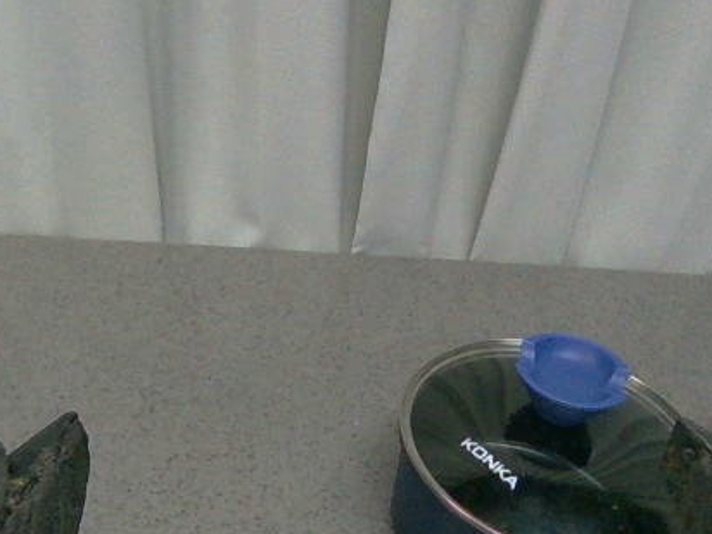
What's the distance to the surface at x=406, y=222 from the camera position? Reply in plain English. 71.0 cm.
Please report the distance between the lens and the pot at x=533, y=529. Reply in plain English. Its depth is about 33.2 cm.
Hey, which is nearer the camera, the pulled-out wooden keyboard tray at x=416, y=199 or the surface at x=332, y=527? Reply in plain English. I'd need a view that shows the pulled-out wooden keyboard tray, and this one doesn't.
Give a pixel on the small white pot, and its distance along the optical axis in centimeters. I can't tell, because I don't see any small white pot.
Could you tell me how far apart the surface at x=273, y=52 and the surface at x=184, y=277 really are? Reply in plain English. Roughly 22.2 cm in a straight line.
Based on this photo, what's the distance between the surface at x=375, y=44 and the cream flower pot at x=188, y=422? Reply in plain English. I can't find the cream flower pot in this picture.
